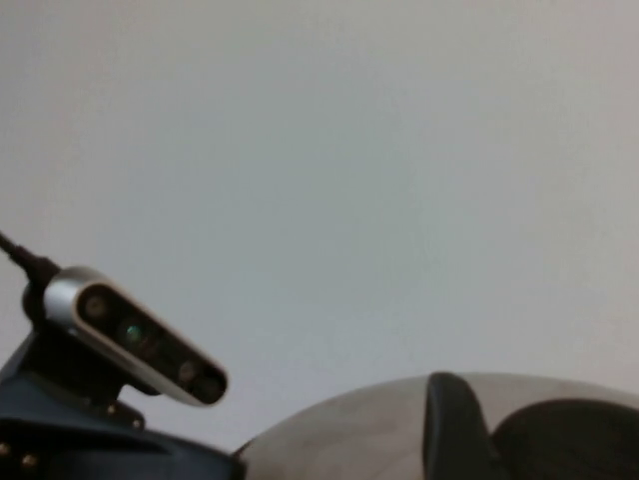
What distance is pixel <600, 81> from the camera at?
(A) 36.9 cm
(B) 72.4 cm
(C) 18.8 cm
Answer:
A
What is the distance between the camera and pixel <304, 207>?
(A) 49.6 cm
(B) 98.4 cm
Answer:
A
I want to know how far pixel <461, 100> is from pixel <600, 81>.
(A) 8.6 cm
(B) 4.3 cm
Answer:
A
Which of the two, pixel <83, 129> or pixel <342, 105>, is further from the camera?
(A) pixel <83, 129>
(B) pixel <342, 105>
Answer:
A
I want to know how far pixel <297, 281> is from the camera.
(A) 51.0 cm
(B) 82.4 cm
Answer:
A
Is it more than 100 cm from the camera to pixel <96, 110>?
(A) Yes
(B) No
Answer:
B
